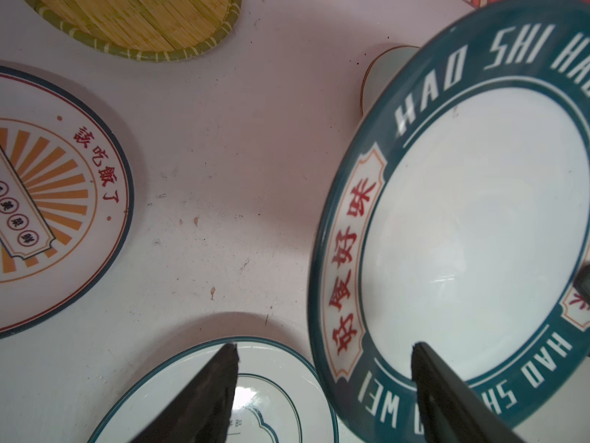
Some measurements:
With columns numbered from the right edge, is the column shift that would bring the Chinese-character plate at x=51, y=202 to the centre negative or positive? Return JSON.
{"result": "negative"}
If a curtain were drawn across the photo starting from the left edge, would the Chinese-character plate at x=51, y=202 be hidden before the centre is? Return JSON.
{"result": "yes"}
